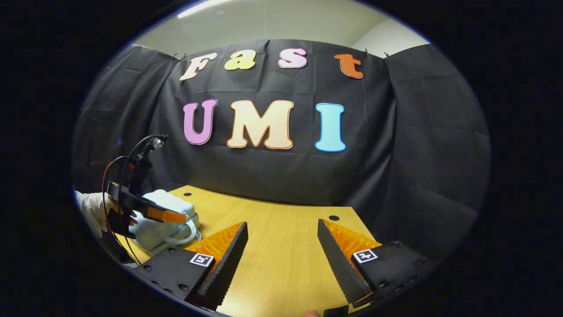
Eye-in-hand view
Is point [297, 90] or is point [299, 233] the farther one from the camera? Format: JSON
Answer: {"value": "point [297, 90]"}
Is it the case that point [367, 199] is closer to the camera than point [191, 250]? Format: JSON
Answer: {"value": false}
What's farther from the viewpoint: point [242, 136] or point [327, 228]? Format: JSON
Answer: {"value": "point [242, 136]"}
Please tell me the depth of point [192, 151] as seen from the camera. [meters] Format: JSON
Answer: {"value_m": 0.769}
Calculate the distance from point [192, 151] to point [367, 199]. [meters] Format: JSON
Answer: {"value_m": 1.181}
